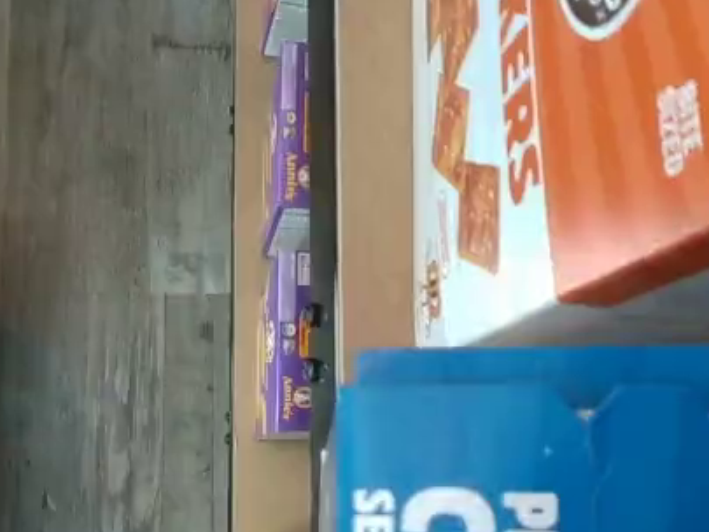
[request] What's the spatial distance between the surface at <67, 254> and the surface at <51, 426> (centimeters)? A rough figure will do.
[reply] 17 cm
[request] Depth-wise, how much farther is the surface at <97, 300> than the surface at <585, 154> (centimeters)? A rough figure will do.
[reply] 84 cm
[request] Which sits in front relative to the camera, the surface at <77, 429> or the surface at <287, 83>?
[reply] The surface at <287, 83>
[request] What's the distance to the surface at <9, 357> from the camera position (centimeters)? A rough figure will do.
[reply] 101 cm
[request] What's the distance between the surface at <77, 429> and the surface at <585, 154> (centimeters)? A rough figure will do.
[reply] 89 cm
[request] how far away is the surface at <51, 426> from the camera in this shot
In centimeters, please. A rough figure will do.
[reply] 101 cm
